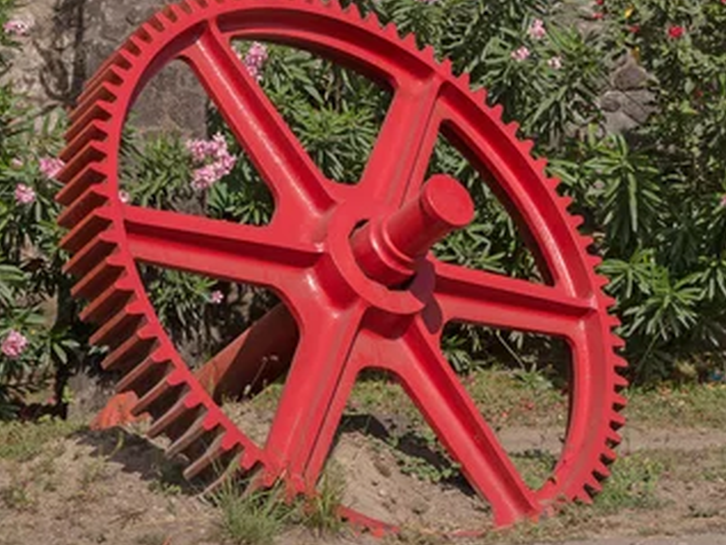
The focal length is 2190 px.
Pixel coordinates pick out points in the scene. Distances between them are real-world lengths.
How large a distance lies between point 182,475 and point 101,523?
1.41 ft

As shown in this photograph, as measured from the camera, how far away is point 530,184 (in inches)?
356

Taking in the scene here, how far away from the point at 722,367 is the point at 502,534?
13.6 ft

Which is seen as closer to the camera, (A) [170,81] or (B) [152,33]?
(B) [152,33]

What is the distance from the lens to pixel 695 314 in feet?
36.4

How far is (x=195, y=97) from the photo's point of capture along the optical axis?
10.9 m

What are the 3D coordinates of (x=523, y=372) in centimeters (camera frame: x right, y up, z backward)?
(83, -52, -1138)

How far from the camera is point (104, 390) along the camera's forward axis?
10513 millimetres

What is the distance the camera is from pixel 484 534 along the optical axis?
788 cm

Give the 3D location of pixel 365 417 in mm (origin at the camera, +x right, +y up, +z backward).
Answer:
(10, -606, -9150)

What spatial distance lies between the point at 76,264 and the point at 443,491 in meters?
1.73

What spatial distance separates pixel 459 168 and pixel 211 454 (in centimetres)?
370

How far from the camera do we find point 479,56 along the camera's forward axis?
10.9 m

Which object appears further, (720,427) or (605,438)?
(720,427)

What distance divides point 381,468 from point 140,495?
3.29ft

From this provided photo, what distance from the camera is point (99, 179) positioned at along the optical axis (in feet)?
25.6

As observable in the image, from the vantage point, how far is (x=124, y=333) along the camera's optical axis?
776 cm

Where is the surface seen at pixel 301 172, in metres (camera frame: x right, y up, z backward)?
(-0.24, 0.38, -8.36)

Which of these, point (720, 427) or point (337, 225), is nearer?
point (337, 225)

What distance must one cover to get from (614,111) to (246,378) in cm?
435

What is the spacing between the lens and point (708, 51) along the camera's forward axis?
11.2m
